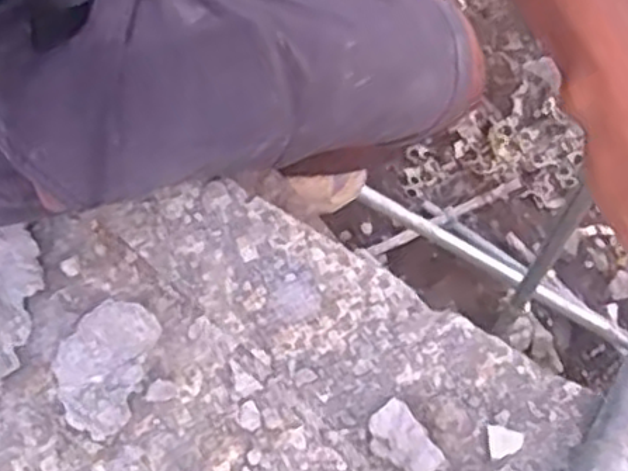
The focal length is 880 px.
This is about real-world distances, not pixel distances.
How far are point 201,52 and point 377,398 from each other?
0.248m

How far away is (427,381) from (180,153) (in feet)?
0.710

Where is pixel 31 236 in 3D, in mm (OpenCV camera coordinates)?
(-191, 1, 608)

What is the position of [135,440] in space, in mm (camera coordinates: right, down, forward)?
(-112, 130, 563)

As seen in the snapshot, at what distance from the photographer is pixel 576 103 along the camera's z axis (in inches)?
15.98

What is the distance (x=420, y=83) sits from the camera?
624 mm

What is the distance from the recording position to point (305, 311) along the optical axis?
0.595m

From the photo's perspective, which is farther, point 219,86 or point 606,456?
point 219,86

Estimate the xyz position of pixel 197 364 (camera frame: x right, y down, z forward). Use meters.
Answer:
(-0.076, 0.085, 0.581)

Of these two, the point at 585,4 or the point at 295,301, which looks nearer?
the point at 585,4

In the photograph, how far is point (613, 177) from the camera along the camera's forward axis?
0.405 meters

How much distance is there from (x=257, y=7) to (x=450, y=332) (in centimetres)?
25.2

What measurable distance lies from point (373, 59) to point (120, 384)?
10.77 inches

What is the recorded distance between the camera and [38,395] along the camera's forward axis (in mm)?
577

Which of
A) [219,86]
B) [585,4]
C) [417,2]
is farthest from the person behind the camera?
[417,2]

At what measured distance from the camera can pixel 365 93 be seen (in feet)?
1.999

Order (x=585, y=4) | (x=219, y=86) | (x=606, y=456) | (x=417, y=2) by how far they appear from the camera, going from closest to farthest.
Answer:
1. (x=585, y=4)
2. (x=606, y=456)
3. (x=219, y=86)
4. (x=417, y=2)

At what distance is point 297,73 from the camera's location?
57.9cm

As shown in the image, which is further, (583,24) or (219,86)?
(219,86)

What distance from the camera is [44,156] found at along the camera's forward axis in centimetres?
52.7

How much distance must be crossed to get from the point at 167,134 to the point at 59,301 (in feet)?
0.459

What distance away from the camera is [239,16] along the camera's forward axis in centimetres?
56.8

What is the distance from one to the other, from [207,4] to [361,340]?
24.1 centimetres
